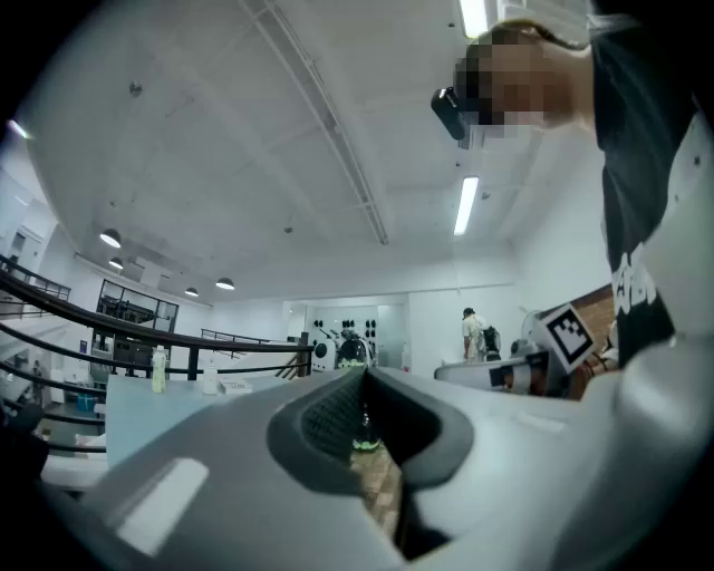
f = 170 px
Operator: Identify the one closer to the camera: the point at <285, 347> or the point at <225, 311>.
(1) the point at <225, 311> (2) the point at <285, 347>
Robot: (2) the point at <285, 347>
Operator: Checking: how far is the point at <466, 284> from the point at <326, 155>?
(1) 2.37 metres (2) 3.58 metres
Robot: (2) 3.58 metres
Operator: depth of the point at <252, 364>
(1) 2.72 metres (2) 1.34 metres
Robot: (1) 2.72 metres
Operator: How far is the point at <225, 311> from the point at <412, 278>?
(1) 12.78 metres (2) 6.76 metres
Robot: (2) 6.76 metres
